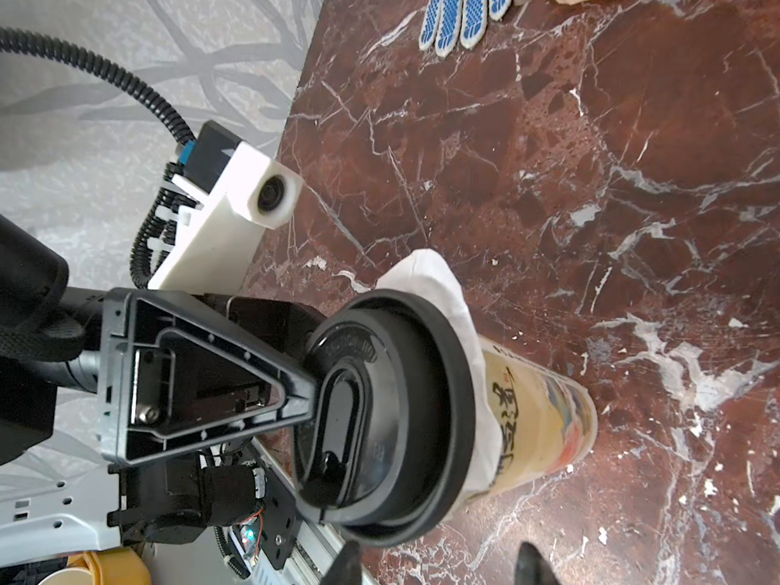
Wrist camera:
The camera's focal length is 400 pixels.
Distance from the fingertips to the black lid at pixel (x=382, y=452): 1.6 in.
